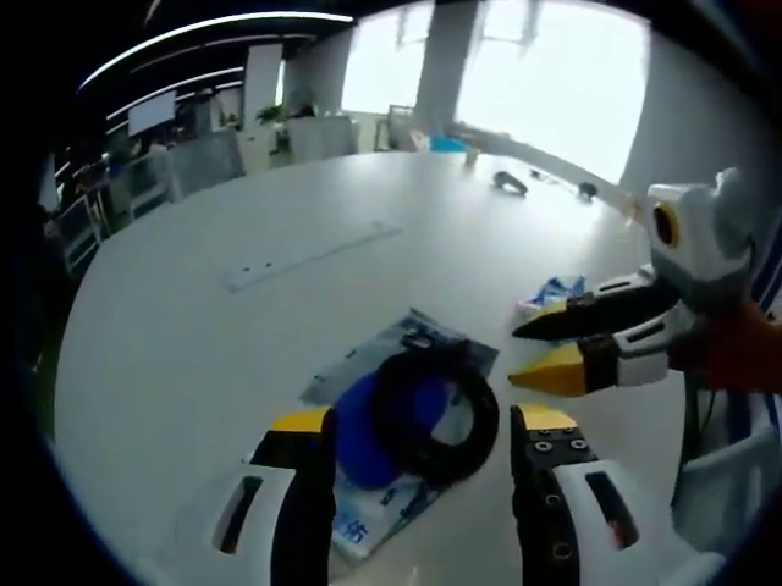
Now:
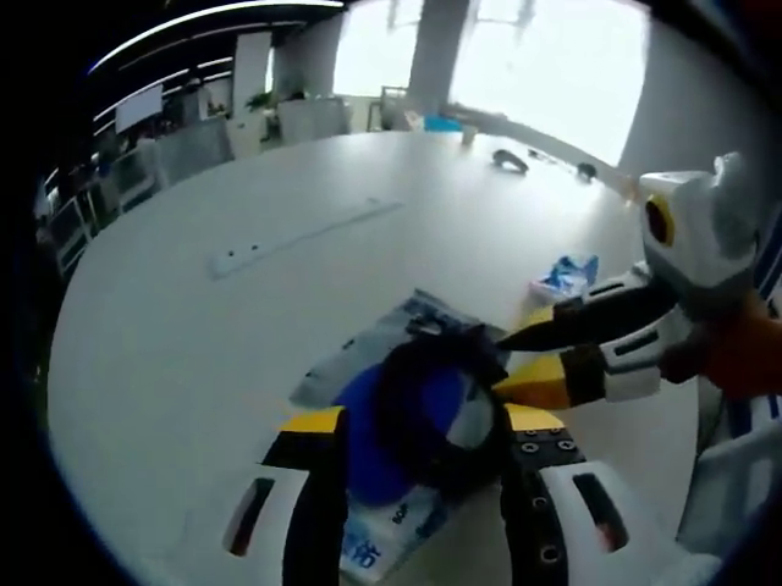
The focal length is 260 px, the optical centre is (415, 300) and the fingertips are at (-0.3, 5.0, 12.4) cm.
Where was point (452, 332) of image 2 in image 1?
[440, 346]
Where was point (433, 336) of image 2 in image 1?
[423, 349]
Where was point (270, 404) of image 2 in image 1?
[277, 406]
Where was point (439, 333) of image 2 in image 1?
[428, 347]
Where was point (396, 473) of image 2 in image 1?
[387, 461]
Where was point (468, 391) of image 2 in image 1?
[452, 396]
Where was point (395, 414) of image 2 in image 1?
[388, 412]
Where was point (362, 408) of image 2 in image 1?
[360, 407]
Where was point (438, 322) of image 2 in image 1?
[428, 338]
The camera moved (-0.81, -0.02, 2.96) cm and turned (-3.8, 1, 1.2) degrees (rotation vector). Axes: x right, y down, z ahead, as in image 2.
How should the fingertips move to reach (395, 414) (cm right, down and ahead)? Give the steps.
Match in image 1: (388, 412)
Lens distortion: too large to triangulate
Estimated depth ≈ 15.5 cm
Right of the camera ≈ -1.2 cm
Down from the camera ≈ 7.3 cm
From the fingertips = (right, down, depth) - fingertips = (-1.2, 7.3, 15.5) - (-0.3, 5.0, 12.4) = (-0.9, 2.3, 3.1) cm
If I closed now, would that point be between the fingertips? no
